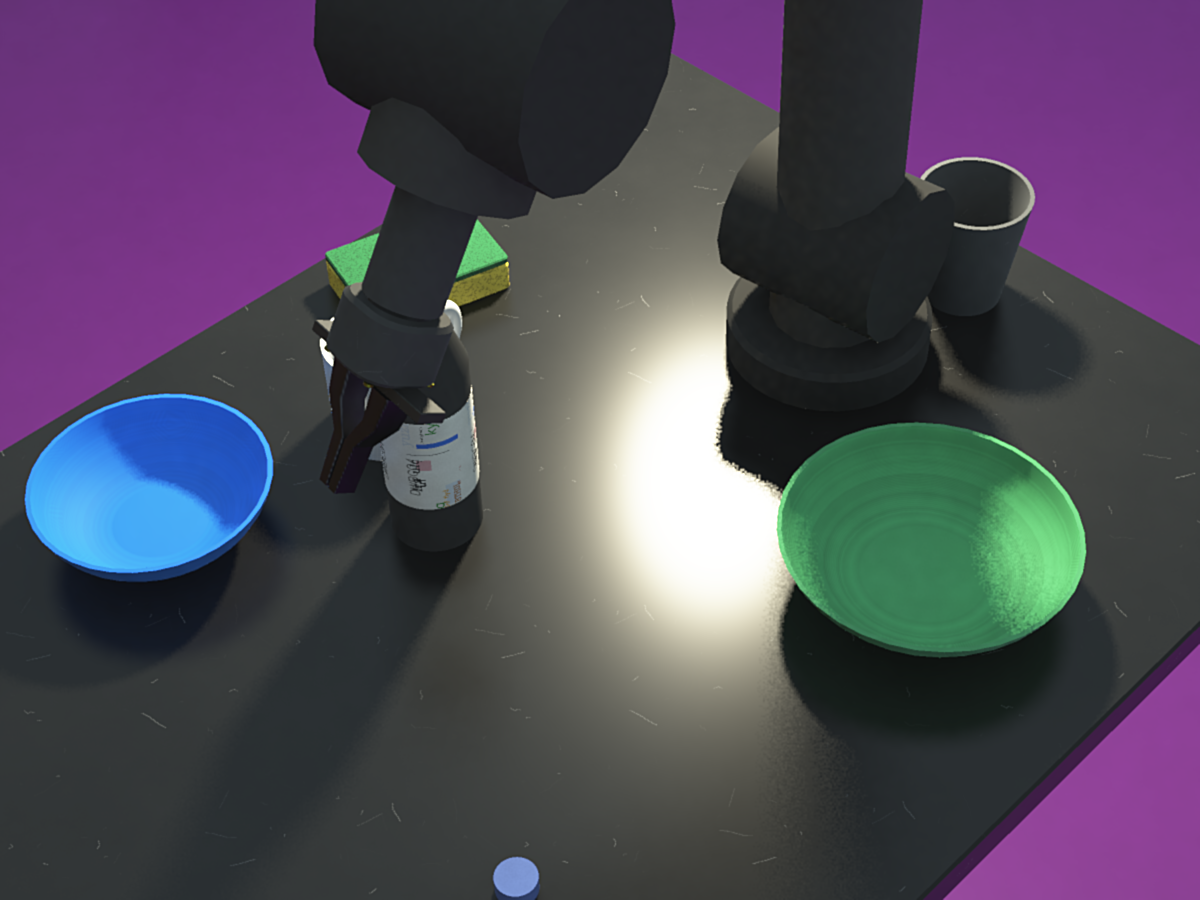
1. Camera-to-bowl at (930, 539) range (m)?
1.24 m.
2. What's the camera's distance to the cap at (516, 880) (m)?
1.06 m.
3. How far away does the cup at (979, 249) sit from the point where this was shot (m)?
1.33 m.
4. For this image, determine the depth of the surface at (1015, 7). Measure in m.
3.24 m.
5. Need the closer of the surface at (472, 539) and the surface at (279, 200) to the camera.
The surface at (472, 539).
